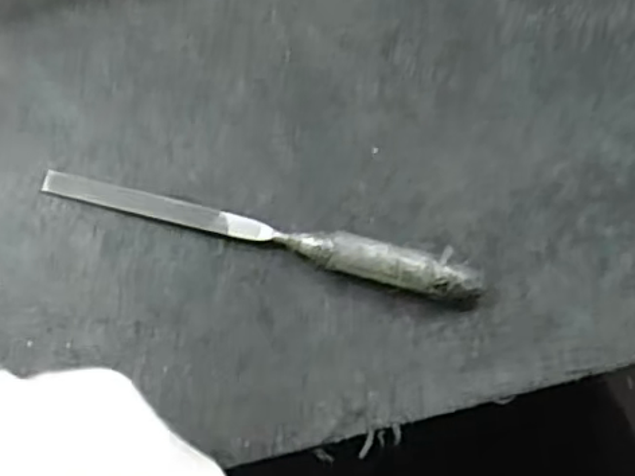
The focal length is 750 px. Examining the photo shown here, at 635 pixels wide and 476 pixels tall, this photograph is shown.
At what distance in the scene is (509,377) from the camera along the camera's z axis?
0.297 meters

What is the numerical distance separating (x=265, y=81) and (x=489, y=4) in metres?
0.101

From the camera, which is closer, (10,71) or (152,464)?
(152,464)

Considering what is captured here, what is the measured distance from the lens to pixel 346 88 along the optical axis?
0.315 meters

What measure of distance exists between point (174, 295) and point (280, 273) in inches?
1.70

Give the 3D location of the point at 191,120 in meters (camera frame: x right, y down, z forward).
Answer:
(-0.052, -0.049, 0.311)

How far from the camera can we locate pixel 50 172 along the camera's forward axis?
30.4 centimetres

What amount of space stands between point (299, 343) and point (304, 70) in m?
0.114

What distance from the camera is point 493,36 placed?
12.63 inches

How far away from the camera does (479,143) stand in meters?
0.313

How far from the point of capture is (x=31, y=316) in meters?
0.294

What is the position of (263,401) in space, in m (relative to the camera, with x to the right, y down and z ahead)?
(-0.021, 0.064, 0.292)

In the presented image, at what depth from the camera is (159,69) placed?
1.030ft

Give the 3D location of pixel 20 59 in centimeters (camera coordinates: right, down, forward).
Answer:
(-12.5, -7.5, 31.3)

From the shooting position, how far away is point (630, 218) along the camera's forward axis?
1.018 ft

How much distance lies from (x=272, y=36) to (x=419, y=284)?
12.2 cm

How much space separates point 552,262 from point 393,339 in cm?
7.1

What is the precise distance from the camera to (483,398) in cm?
29.4

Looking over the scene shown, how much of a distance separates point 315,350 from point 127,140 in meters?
0.116

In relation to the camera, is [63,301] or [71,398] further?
[63,301]

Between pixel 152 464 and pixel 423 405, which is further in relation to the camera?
pixel 423 405
